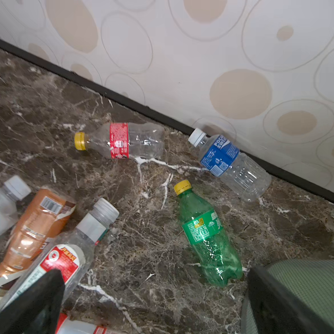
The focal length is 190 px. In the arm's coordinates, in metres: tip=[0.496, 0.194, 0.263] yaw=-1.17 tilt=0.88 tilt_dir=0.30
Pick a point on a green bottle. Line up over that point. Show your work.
Green bottle: at (207, 236)
Where the gripper would land: (136, 262)
Gap right in the picture ≈ 0.105 m
Gap up in the picture ≈ 0.034 m
Picture right, in the arm's axes = (cos(yaw), sin(yaw)) = (cos(-1.17), sin(-1.17)) = (0.390, -0.921)
Picture up, in the arm's axes = (-sin(yaw), cos(yaw)) = (0.921, 0.390)
Move = gap right × picture right + gap up × picture up = 0.105 × (0.390, -0.921) + 0.034 × (0.921, 0.390) = (0.072, -0.083) m
New position = tip + move = (0.496, 0.194) + (0.072, -0.083) = (0.568, 0.111) m
Distance to move = √(0.072² + (-0.083)²) = 0.110 m
Lined up already (within 0.02 m)? 0.110 ≥ 0.02, so no
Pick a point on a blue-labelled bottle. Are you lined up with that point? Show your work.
Blue-labelled bottle: at (225, 159)
Where the gripper would land: (136, 262)
Gap right in the picture ≈ 0.152 m
Gap up in the picture ≈ 0.155 m
Picture right, in the arm's axes = (cos(yaw), sin(yaw)) = (cos(-1.17), sin(-1.17)) = (0.390, -0.921)
Picture up, in the arm's axes = (-sin(yaw), cos(yaw)) = (0.921, 0.390)
Move = gap right × picture right + gap up × picture up = 0.152 × (0.390, -0.921) + 0.155 × (0.921, 0.390) = (0.202, -0.080) m
New position = tip + move = (0.496, 0.194) + (0.202, -0.080) = (0.698, 0.114) m
Distance to move = √(0.202² + (-0.080)²) = 0.217 m
Lined up (within 0.02 m)? 0.217 ≥ 0.02, so no
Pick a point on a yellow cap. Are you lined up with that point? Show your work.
Yellow cap: at (80, 141)
Where the gripper would land: (136, 262)
Gap right in the picture ≈ -0.103 m
Gap up in the picture ≈ 0.182 m
Picture right, in the arm's axes = (cos(yaw), sin(yaw)) = (cos(-1.17), sin(-1.17)) = (0.390, -0.921)
Picture up, in the arm's axes = (-sin(yaw), cos(yaw)) = (0.921, 0.390)
Move = gap right × picture right + gap up × picture up = -0.103 × (0.390, -0.921) + 0.182 × (0.921, 0.390) = (0.127, 0.166) m
New position = tip + move = (0.496, 0.194) + (0.127, 0.166) = (0.623, 0.360) m
Distance to move = √(0.127² + 0.166²) = 0.209 m
Lined up (within 0.02 m)? 0.209 ≥ 0.02, so no
